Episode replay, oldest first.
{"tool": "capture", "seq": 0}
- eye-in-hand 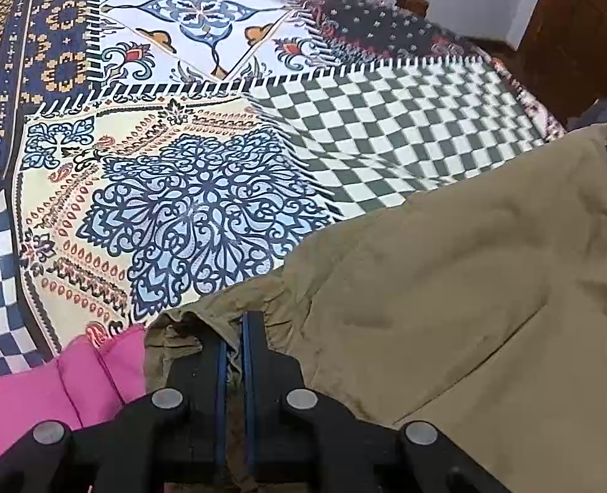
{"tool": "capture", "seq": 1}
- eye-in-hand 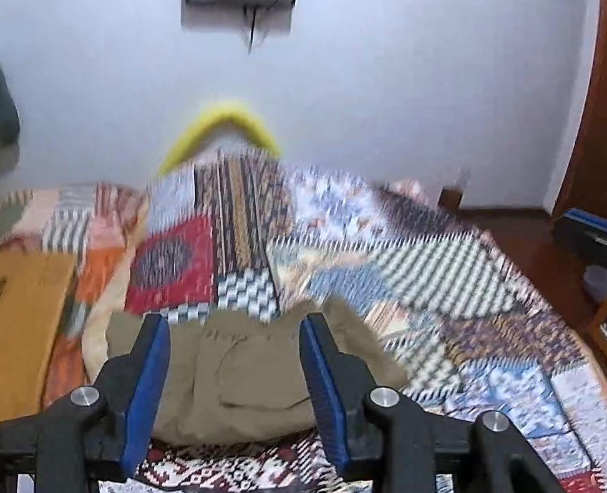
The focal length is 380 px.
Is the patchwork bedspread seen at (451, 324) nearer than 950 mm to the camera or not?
yes
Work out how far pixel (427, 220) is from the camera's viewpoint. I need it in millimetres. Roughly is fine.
~788 mm
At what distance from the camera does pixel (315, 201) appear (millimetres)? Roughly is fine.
~762 mm
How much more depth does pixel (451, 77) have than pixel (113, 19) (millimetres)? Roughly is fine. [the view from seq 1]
~504 mm
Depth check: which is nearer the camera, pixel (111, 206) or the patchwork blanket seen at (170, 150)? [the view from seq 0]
pixel (111, 206)
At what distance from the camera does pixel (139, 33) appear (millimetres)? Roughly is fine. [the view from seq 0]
~265 mm
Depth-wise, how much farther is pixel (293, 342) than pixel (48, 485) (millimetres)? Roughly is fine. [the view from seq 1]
~395 mm
